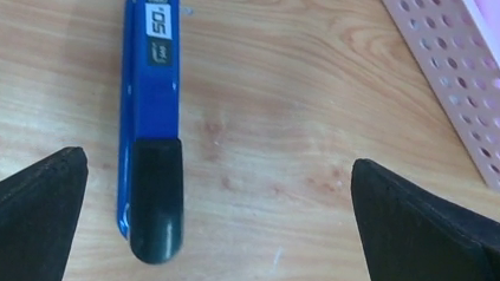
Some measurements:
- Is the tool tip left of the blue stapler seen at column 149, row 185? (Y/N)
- N
